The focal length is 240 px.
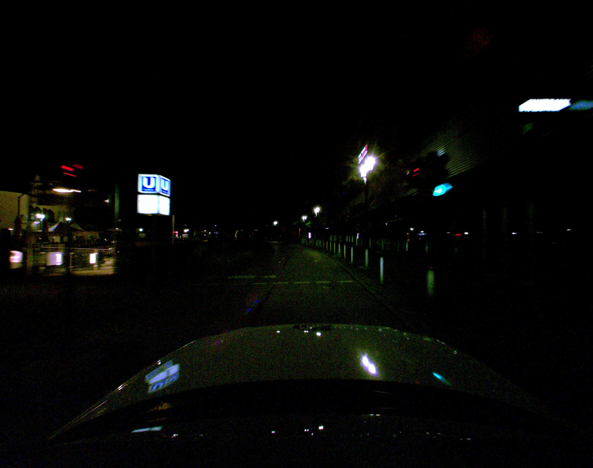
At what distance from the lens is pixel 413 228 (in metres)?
13.3

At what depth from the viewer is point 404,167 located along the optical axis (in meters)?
4.97

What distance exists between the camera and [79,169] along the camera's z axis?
511 centimetres

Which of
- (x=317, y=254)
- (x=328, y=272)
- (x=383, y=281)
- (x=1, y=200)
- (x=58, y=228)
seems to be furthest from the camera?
(x=58, y=228)

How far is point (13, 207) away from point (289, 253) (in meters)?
34.9

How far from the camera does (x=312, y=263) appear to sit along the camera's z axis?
1299 centimetres

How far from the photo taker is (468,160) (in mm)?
6565

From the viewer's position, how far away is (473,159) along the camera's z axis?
6.33 metres

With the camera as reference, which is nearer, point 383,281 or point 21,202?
point 383,281

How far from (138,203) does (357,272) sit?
339 inches

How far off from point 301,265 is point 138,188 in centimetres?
754

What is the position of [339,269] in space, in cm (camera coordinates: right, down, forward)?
(191, 152, 1048)

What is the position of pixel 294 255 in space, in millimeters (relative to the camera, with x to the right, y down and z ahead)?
(-1, 1638, 18722)

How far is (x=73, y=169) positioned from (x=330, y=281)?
6811 millimetres

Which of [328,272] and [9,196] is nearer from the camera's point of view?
[328,272]

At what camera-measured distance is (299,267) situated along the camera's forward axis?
11486 millimetres

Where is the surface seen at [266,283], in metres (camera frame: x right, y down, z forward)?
(-0.91, 1.58, 7.92)

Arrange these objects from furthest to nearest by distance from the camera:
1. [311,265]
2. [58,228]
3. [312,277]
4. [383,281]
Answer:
[58,228] > [311,265] > [312,277] > [383,281]

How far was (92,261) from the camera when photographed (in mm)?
13693

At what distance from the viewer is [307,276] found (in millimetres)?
8996

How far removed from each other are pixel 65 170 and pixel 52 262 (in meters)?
7.78

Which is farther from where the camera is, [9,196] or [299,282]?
[9,196]

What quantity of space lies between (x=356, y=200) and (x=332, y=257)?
8562 millimetres
